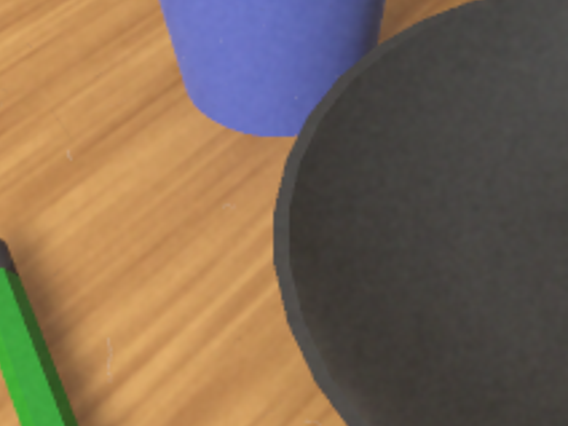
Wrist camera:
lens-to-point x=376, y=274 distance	237 millimetres
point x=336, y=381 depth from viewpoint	194 millimetres
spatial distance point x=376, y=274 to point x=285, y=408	35 millimetres
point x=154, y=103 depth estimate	298 millimetres
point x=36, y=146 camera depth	288 millimetres
